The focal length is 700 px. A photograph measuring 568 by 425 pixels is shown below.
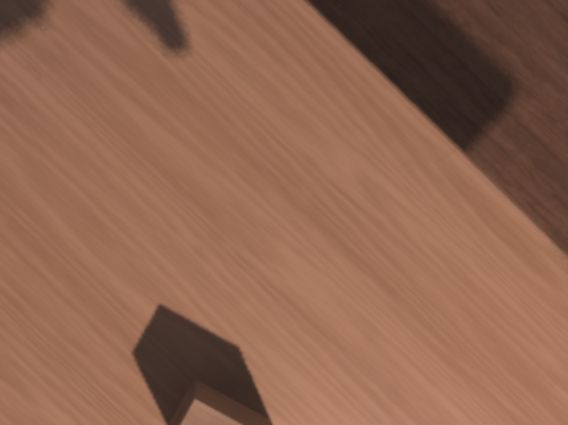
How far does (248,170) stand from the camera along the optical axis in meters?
0.303

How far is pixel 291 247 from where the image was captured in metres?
0.305

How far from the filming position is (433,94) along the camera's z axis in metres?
1.073

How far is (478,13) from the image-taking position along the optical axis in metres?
1.084

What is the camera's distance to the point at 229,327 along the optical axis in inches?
11.87

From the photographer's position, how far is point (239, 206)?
11.91 inches

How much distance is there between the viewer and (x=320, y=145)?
30.7 centimetres

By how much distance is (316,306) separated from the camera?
307 mm

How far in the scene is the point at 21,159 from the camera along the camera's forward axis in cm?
29.0
